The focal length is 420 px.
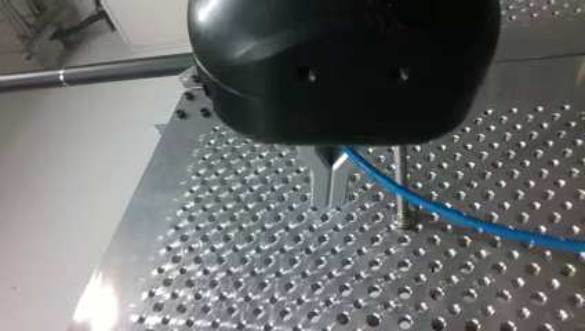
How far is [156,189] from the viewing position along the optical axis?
15.78 inches

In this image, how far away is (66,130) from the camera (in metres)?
1.739

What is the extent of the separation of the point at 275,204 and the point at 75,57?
2.153 metres

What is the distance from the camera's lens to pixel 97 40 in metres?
2.153

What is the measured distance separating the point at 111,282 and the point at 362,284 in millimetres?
205

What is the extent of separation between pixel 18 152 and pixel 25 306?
0.783 m

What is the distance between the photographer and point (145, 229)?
14.66 inches

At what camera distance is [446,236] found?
302mm

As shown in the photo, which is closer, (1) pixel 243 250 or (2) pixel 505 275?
(2) pixel 505 275

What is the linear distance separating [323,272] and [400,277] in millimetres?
55

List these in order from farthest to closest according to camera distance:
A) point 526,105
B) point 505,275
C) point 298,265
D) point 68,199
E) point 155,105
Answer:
1. point 155,105
2. point 68,199
3. point 526,105
4. point 298,265
5. point 505,275

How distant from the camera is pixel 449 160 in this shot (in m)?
0.343

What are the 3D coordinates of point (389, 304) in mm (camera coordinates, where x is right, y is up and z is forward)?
(62, -85, 283)

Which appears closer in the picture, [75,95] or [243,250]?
[243,250]

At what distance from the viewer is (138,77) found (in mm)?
629

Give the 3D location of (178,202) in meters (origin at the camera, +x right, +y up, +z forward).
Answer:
(-0.109, -0.021, 0.384)

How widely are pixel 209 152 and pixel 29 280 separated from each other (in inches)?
45.78

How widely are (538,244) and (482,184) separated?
0.060m

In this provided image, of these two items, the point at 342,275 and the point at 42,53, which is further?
the point at 42,53

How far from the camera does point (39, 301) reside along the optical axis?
121.2 centimetres

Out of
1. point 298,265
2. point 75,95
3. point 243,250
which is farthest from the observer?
point 75,95

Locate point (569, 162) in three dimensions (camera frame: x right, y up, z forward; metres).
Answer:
(0.205, 0.012, 0.317)

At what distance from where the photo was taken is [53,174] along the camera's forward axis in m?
1.575
